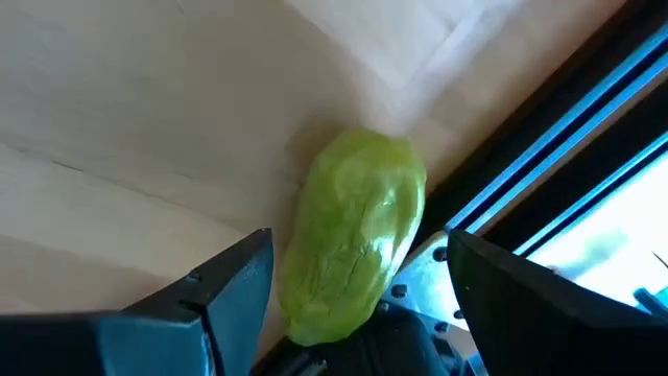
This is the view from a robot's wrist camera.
the cucumber span across:
4.2 cm
the cucumber depth (from camera):
11.3 cm
the cucumber length:
8.4 cm
